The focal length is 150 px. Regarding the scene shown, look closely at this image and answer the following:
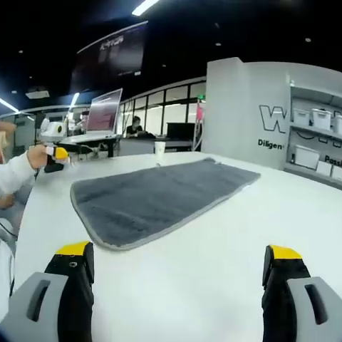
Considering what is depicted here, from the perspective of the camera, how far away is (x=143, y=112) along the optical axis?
5443mm

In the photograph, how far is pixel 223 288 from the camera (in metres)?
0.120

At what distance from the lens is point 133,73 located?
23.07 inches

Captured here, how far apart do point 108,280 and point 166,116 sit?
4829mm

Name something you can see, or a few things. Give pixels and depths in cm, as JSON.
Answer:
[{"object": "cup", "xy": [160, 148], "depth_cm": 96.0}, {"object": "laptop", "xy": [100, 121], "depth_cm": 77.0}, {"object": "towel", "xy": [159, 196], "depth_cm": 33.8}]

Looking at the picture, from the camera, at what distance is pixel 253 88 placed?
7.164ft

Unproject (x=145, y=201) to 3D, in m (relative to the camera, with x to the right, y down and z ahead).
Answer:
(-0.055, 0.064, 0.310)

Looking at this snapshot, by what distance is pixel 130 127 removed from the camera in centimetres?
345.7

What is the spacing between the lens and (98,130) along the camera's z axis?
0.785 metres

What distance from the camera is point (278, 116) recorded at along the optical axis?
6.485ft

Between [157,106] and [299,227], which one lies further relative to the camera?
[157,106]

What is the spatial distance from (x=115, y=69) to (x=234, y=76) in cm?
259.3

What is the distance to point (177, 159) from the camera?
0.864m

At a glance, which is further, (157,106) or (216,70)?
(157,106)

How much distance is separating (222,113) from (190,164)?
2374 mm

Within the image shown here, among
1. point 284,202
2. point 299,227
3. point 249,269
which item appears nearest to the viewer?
point 249,269

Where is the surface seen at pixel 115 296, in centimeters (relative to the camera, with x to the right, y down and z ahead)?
(-5.8, 12.5, 10.4)

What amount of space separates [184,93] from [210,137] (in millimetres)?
1959
